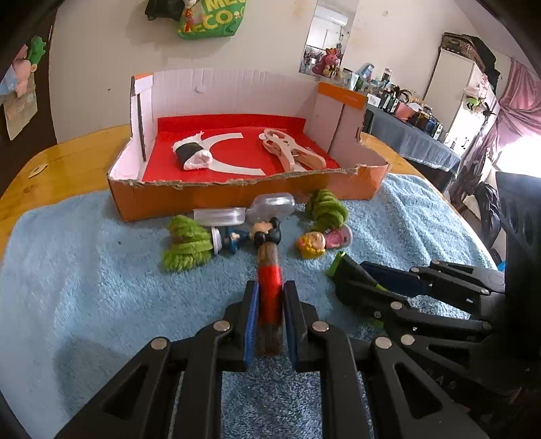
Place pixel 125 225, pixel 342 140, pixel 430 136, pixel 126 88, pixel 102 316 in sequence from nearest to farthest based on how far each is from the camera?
pixel 102 316, pixel 125 225, pixel 342 140, pixel 126 88, pixel 430 136

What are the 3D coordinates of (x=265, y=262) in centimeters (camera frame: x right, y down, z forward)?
(-0.3, 1.8, 13.1)

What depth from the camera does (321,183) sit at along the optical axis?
16.9cm

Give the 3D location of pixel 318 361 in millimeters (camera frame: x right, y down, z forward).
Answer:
(17, 47, 65)

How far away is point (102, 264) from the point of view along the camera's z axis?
0.387ft

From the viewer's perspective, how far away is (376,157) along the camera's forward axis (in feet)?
0.712

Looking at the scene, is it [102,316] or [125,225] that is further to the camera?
[125,225]

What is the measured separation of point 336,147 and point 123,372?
337mm

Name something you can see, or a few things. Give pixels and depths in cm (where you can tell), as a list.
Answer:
- blue towel [85, 287]
- orange cardboard box [237, 196]: 14.8 cm
- black-and-white roll [193, 155]: 19.9 cm
- wooden clamp [291, 154]: 23.2 cm
- red-wrapped stick [269, 290]: 11.6 cm
- black-eared figurine [267, 233]: 14.6 cm

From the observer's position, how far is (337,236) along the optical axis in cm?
16.4

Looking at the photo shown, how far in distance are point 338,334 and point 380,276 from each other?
0.086 metres

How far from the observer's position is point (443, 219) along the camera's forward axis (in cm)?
25.9

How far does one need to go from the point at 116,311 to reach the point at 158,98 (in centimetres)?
28.9

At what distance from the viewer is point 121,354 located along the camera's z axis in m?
0.084

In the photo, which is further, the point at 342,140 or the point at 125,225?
the point at 342,140

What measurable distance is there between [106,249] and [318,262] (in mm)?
171

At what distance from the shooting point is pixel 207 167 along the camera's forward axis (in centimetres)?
21.4

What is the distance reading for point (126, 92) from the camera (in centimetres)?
79.9
